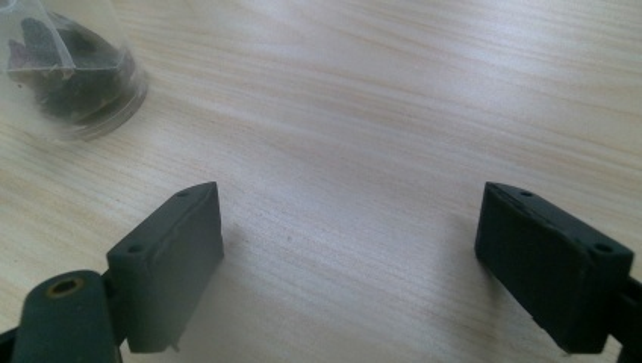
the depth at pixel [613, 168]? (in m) ~0.120 meters
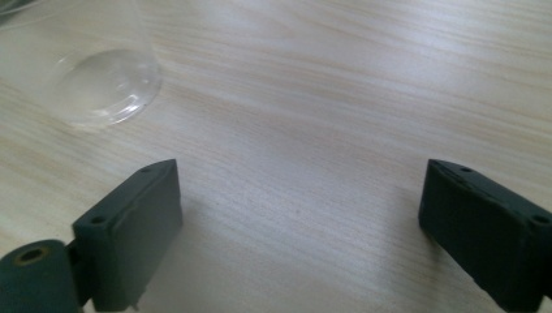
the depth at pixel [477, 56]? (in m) ~0.141 meters
